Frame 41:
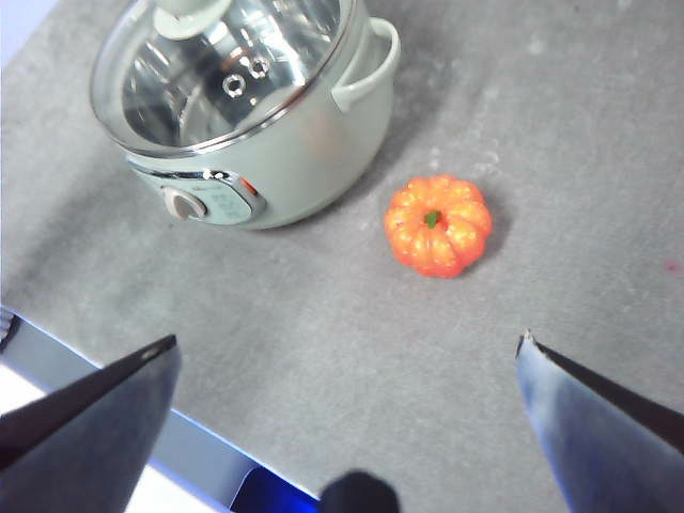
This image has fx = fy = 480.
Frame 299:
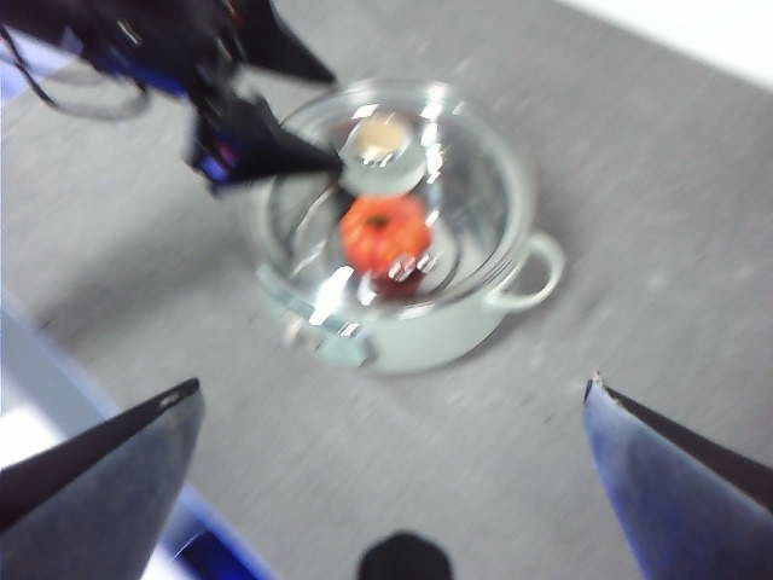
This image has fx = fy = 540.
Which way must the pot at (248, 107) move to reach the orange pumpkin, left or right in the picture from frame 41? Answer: Right.
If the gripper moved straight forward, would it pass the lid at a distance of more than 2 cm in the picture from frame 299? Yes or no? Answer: Yes.
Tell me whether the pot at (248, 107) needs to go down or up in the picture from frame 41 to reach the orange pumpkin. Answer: Down.
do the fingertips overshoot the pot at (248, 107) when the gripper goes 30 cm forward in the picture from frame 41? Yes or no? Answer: No.
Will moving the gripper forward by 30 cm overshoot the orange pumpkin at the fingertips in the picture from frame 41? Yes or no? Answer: Yes.
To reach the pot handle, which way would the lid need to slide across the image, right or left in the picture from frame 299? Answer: Right.
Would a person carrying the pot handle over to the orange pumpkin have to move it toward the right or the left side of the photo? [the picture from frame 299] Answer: Left.
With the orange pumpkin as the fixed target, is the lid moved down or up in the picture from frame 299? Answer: Down.
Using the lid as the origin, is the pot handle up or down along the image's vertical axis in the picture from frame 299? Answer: Down.
